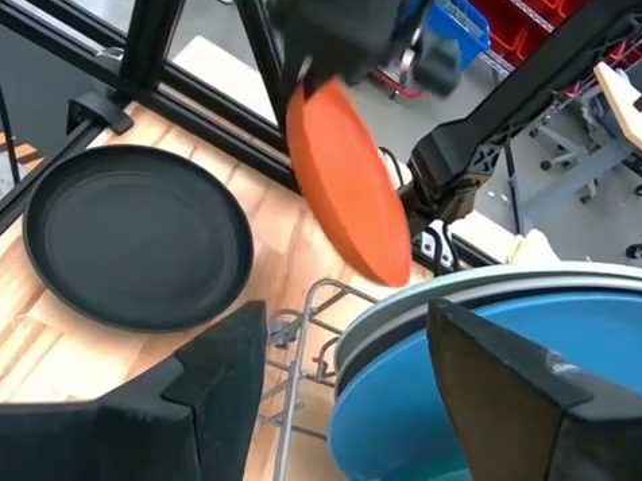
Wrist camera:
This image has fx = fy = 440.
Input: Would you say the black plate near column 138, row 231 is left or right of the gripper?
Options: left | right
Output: left
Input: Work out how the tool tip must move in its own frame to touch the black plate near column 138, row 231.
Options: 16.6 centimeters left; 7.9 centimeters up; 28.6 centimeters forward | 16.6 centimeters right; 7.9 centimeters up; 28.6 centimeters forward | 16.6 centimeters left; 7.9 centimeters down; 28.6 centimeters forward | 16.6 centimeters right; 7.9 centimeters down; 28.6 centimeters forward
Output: 16.6 centimeters left; 7.9 centimeters down; 28.6 centimeters forward
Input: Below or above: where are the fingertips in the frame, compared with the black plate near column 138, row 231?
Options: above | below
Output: below
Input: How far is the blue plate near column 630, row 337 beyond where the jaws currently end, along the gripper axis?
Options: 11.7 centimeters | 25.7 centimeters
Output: 11.7 centimeters
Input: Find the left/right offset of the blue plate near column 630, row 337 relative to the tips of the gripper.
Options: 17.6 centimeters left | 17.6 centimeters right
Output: 17.6 centimeters right
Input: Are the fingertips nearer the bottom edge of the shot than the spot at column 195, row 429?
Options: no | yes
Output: no
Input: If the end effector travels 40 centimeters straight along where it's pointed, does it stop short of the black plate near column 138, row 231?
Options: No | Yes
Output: No
